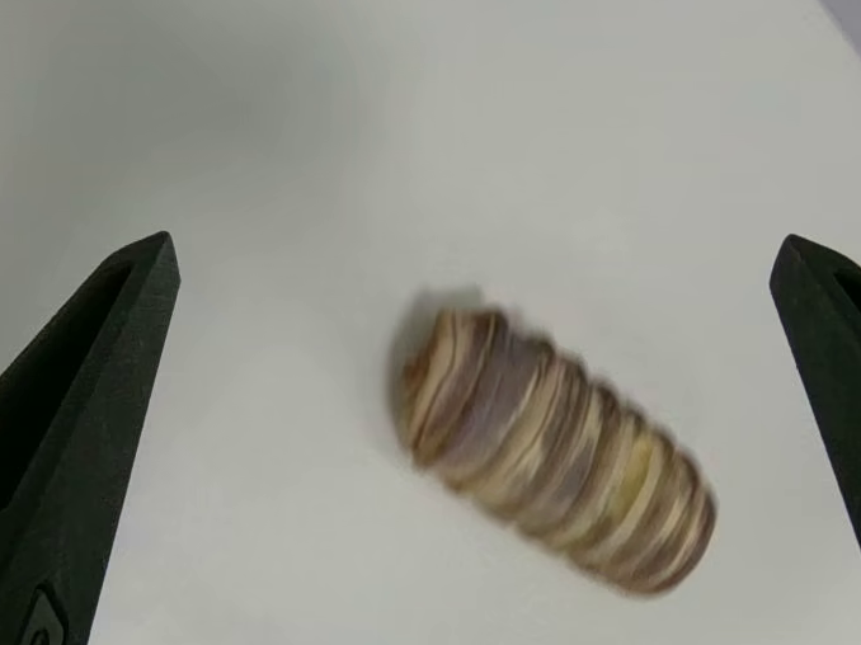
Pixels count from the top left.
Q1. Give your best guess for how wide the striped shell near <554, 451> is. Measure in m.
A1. Close to 0.069 metres.

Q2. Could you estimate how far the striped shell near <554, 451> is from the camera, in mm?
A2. 312 millimetres, roughly.

